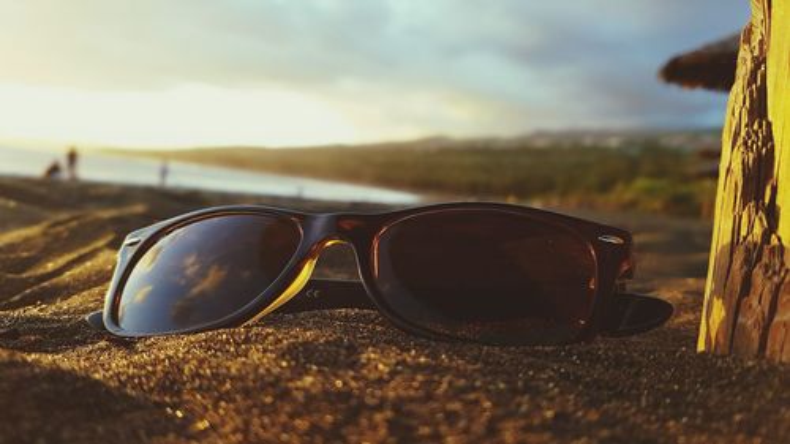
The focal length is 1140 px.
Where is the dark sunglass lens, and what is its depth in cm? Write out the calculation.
Location: (487, 277)
Edges: (373, 259), (594, 291)
Size in pixels = √((594 - 373)² + (291 - 259)²) = 223 px
Real size ≈ 5.7 cm
Depth = focal length × real size / size in pixels = 1140 × 5.7 / 223 = 29.1 cm
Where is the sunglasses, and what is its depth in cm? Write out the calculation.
Location: (395, 274)
Edges: (116, 269), (670, 307)
Size in pixels = √((670 - 116)² + (307 - 269)²) = 555 px
Real size ≈ 14.3 cm
Depth = focal length × real size / size in pixels = 1140 × 14.3 / 555 = 29.4 cm
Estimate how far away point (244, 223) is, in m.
0.311
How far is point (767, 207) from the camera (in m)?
0.242
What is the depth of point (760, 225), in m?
0.242
